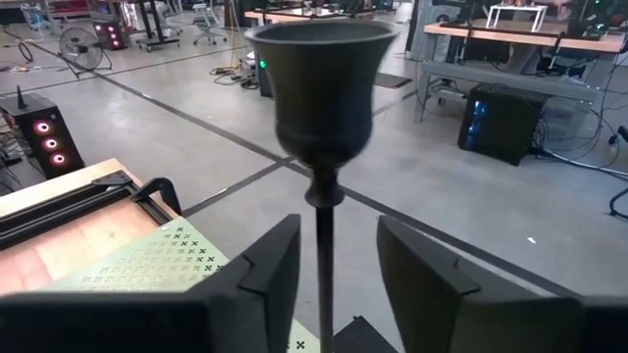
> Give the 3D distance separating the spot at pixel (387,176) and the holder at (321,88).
about 218 cm
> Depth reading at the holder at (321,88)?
about 7 cm
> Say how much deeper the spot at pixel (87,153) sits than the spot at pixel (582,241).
about 86 cm
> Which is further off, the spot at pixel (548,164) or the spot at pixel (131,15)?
the spot at pixel (131,15)
